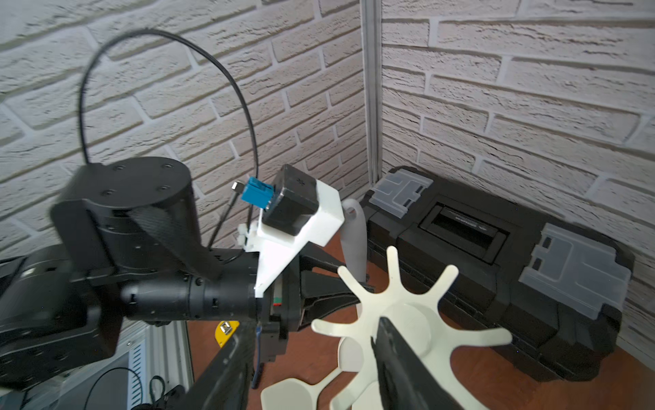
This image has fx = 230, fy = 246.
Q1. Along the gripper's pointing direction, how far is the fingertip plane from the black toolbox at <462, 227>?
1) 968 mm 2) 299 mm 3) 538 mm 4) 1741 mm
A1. 2

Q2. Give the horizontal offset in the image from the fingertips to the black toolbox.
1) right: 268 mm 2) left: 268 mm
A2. 1

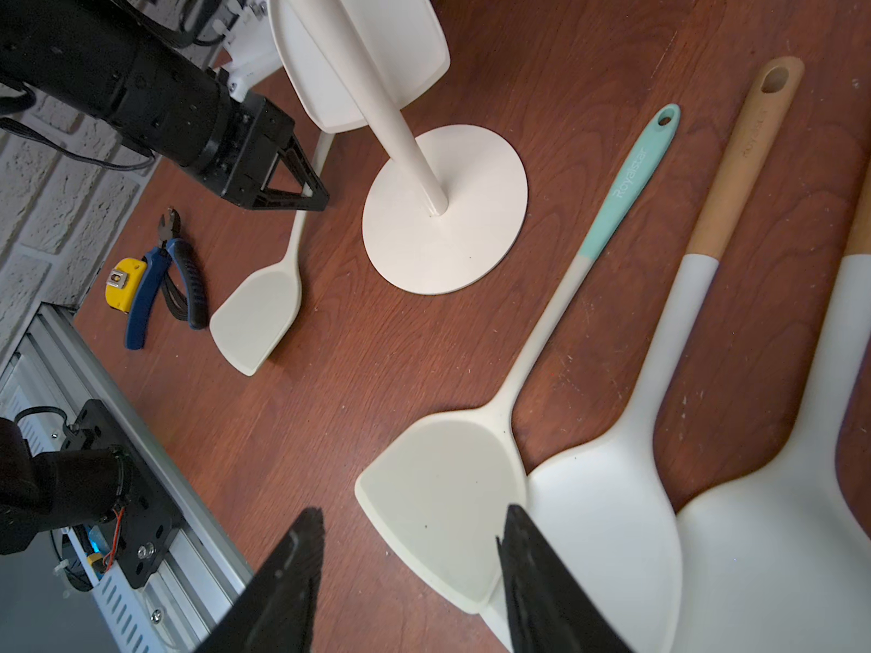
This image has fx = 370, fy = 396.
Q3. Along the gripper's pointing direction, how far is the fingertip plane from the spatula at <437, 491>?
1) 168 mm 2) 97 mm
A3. 2

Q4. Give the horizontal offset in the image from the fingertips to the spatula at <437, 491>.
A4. right: 13 mm

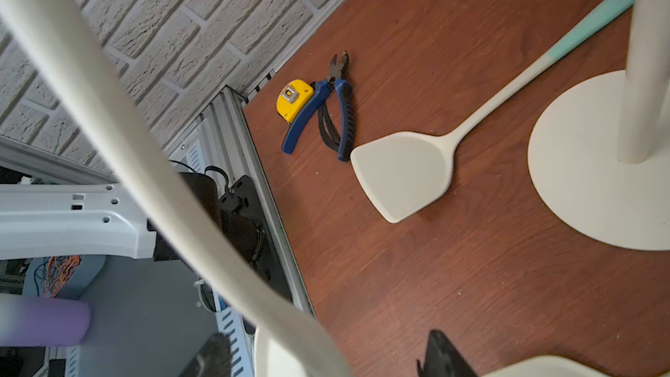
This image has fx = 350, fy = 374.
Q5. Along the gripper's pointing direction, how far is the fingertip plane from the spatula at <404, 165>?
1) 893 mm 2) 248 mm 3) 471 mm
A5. 2

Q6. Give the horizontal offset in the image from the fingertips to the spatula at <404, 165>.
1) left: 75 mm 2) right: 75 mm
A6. 2

